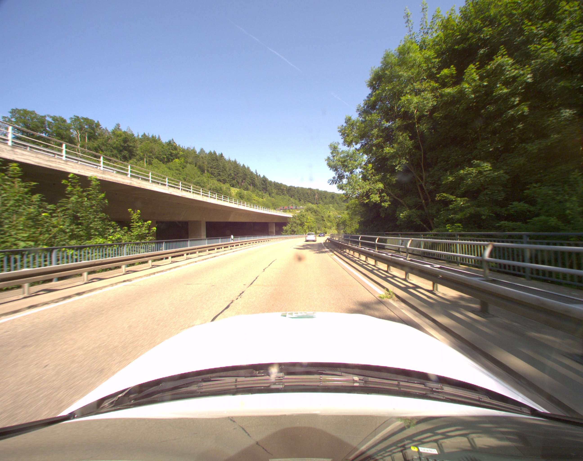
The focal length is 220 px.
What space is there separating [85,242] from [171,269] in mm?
3424

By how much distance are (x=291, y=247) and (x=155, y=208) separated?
59.6 feet

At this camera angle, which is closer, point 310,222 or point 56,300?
point 56,300

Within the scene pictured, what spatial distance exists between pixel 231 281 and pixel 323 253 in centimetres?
984

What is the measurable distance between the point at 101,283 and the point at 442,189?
1551 cm

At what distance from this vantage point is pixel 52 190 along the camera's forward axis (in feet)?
52.1

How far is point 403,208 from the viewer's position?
16830 millimetres

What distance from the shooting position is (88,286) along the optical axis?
5.82 metres

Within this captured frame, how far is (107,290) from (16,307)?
150 centimetres

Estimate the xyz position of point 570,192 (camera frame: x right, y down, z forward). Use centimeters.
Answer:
(1015, -133, 805)

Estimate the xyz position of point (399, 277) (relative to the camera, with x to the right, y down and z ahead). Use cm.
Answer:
(324, 148, 679)

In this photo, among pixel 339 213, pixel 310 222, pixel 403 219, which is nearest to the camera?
pixel 403 219

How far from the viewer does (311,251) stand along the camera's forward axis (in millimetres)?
17982

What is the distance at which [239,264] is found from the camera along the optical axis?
10.5 meters

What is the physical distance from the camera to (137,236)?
10.8 metres

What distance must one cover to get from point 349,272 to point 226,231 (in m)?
76.1

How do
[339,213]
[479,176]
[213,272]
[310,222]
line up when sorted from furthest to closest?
1. [310,222]
2. [339,213]
3. [479,176]
4. [213,272]

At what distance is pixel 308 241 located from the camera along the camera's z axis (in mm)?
35320

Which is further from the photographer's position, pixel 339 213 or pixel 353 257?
pixel 339 213

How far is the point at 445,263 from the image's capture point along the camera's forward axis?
8757 millimetres

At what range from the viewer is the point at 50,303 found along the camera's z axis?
4.58 metres

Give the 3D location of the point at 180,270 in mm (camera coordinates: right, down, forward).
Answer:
(-4587, 1625, 8721)

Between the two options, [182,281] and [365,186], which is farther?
[365,186]
